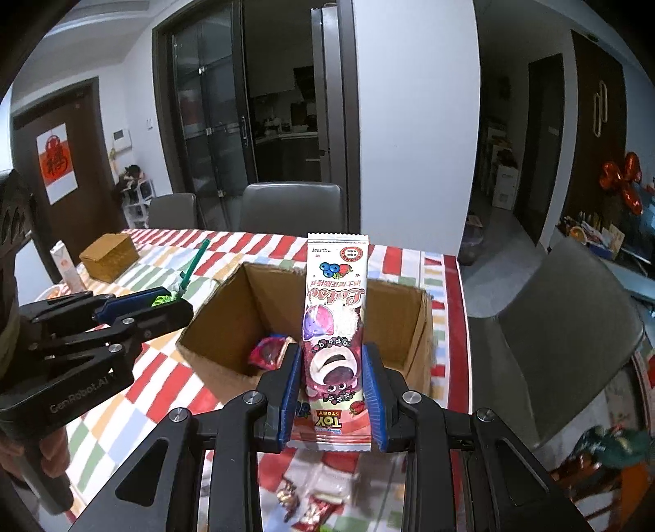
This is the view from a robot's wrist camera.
distance from pixel (462, 195) to pixel (151, 447)?
a. 2.337 m b. 1.398 m c. 3.907 m d. 6.532 m
=> b.
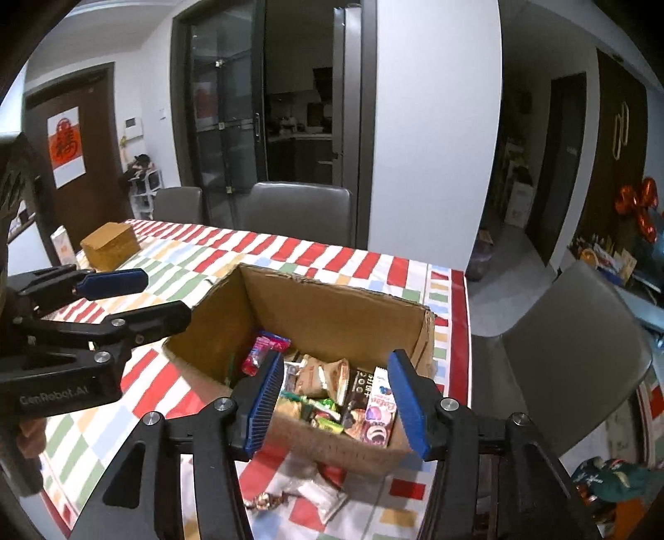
distance from pixel (334, 344) to pixel (347, 92)?
a. 2.264 m b. 1.411 m c. 0.549 m d. 0.880 m
=> b.
